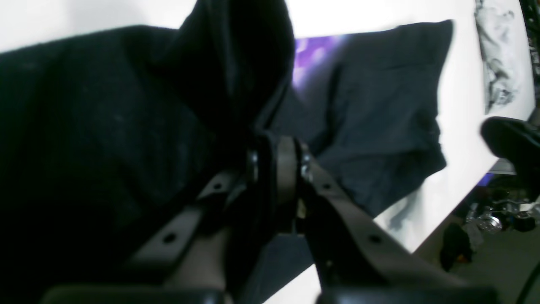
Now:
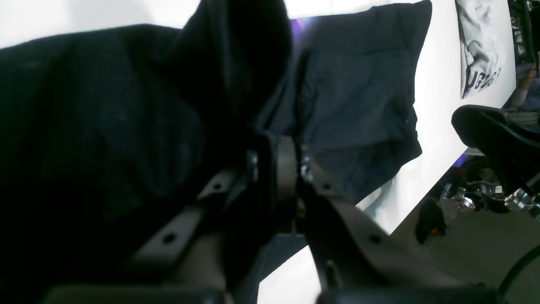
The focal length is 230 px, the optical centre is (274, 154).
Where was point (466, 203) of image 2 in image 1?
[493, 223]
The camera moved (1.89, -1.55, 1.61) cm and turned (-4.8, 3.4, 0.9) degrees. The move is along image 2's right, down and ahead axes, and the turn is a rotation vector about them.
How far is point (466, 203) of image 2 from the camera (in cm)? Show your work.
Match in image 1: (493, 223)
Lens distortion: small
Corrected for the turn = (493, 223) rotated by (4.8, -3.4, -0.9) degrees = (465, 196)
Parallax in y = 196 − 203 = -7 px, too small to triangulate
Depth by eye ≈ 71.6 cm
